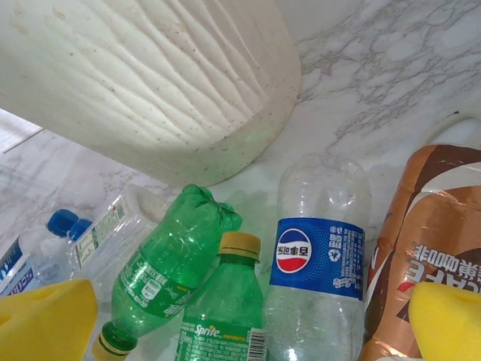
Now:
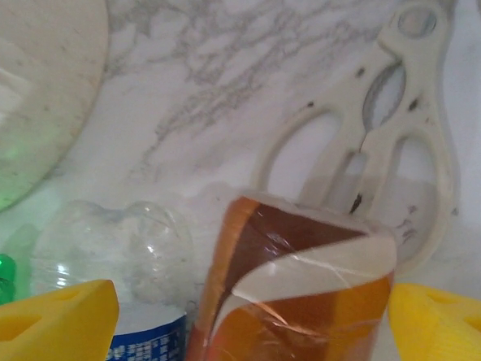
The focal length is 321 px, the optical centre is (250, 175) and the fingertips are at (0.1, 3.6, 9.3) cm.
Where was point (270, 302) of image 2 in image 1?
[448, 190]
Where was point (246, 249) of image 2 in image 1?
[431, 166]
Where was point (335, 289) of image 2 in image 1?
out of view
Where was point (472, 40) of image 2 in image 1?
out of view
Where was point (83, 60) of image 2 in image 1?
[290, 88]
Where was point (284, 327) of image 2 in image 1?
[457, 203]
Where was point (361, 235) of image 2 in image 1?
out of view
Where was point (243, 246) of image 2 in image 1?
[428, 166]
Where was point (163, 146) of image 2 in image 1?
[341, 142]
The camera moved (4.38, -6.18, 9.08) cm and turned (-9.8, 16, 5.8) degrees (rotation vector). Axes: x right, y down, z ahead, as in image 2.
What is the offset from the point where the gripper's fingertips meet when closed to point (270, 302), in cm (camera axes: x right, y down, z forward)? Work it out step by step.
In image 1: (448, 190)
Lens distortion: small
With the camera's turn undone = (448, 190) rotated by (9.8, -16, -5.8) degrees = (339, 122)
Shift in y = 122 - 302 = -180 px
Pixels from centre = 122 - 175 = -53 px
Depth = (focal length * move down - pixels from centre * move ahead) / shift = (321 * (-6.18) - (-53) * 9.08) / (-180) = (-1983.78 - (-481.24)) / (-180) = -1502.54 / (-180) = 8.3 cm
Right of the camera = (x - centre x) * depth / focal length = (270 - 250) * 8.3 / 321 = 0.5 cm
Down from the camera = (y - centre y) * depth / focal length = (302 - 175) * 8.3 / 321 = 3.3 cm
Offset = (right, down, depth) - fingertips = (0.5, 3.3, 8.3) - (0.1, 3.6, 9.3) = (0.4, -0.3, -1.0) cm
Between the fingers? yes
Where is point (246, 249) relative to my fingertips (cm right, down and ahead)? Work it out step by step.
In image 1: (431, 166)
Lens distortion: small
With the camera's turn undone = (431, 166) rotated by (9.8, -16, -5.8) degrees = (325, 101)
Shift in y = 101 - 249 = -148 px
Pixels from centre = 101 - 175 = -74 px
Depth = (focal length * move down - pixels from centre * move ahead) / shift = (321 * (-6.18) - (-74) * 9.08) / (-148) = (-1983.78 - (-671.92)) / (-148) = -1311.86 / (-148) = 8.9 cm
Right of the camera = (x - centre x) * depth / focal length = (246 - 250) * 8.9 / 321 = -0.1 cm
Down from the camera = (y - centre y) * depth / focal length = (249 - 175) * 8.9 / 321 = 2.1 cm
Offset = (right, down, depth) - fingertips = (-0.1, 2.1, 8.9) - (0.1, 3.6, 9.3) = (-0.2, -1.5, -0.4) cm
Between the fingers? maybe
